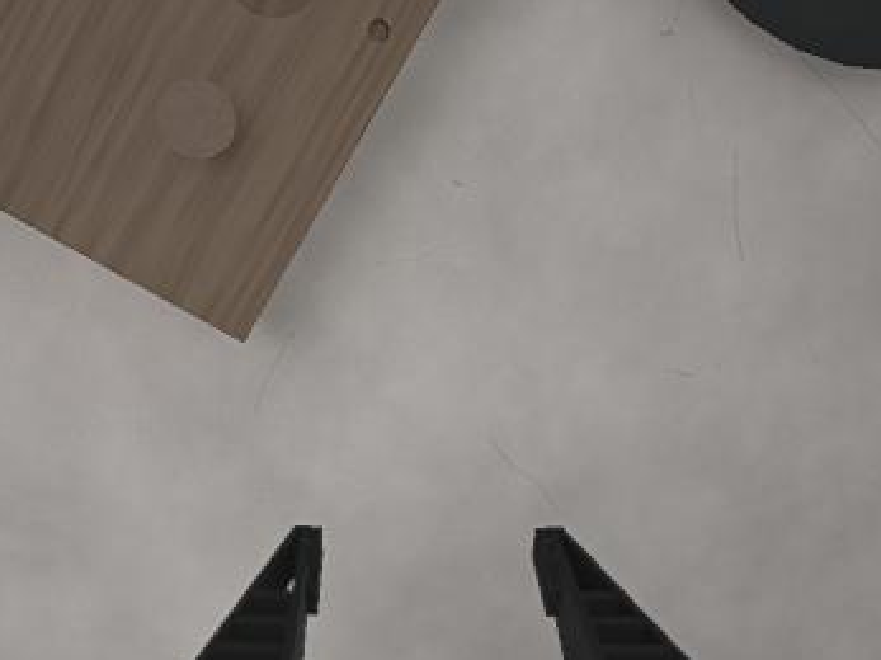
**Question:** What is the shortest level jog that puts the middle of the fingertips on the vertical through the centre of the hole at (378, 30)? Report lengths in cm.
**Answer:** 10.0

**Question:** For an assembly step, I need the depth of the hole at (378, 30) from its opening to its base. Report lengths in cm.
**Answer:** 0.3

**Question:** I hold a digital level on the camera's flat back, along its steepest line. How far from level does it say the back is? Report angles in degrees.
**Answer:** 18

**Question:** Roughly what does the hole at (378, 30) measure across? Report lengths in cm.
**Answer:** 0.6

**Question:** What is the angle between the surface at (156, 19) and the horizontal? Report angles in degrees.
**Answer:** 0

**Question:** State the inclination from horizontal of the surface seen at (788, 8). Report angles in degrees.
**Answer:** 17

